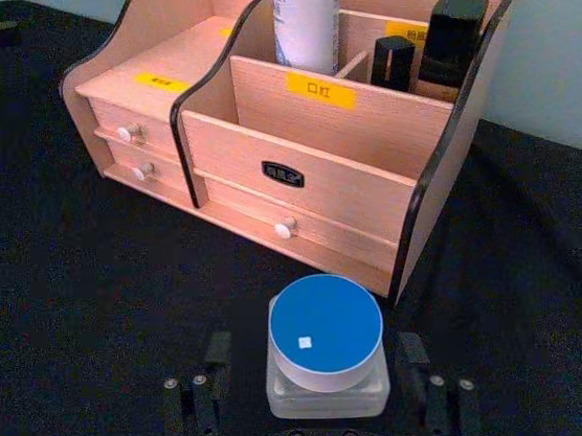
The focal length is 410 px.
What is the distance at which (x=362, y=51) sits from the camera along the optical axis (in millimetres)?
299

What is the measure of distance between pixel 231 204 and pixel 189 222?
1.49 inches

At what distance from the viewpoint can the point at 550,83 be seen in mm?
362

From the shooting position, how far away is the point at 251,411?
22.2 centimetres

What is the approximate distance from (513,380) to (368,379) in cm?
9.2

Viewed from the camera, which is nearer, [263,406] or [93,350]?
[263,406]

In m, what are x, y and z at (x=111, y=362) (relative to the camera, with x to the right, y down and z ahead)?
(-0.107, 0.086, 0.246)

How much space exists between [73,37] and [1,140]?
0.271 metres

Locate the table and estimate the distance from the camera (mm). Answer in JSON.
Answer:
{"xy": [69, 310], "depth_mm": 273}

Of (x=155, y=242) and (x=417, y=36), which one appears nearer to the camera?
(x=417, y=36)

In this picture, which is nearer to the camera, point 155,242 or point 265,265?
point 265,265

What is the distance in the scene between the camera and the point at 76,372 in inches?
9.55

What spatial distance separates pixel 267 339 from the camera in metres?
0.251

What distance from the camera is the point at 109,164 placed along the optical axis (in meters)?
0.366

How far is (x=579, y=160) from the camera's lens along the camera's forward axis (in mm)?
349

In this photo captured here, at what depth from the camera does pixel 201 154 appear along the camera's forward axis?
0.285 meters

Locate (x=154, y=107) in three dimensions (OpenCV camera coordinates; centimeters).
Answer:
(-9.7, -7.9, 29.1)

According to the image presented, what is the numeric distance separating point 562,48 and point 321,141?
0.752 feet
